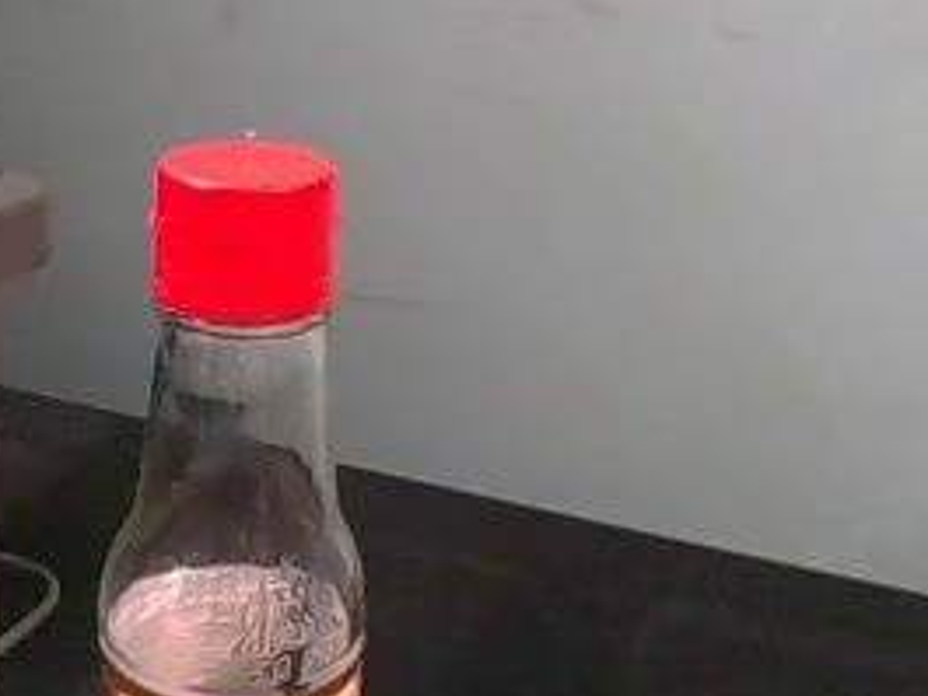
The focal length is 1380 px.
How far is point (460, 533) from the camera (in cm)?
45.2
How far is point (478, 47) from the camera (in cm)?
75.1
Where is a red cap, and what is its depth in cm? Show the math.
Pixel: (246, 222)
Edges: (152, 232), (337, 232)
Size in the image = 337 - 152 = 185 px
Real size ≈ 2.9 cm
Depth = focal length · real size / size in the image = 1380 · 2.9 / 185 = 21.6 cm
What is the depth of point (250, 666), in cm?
22.4
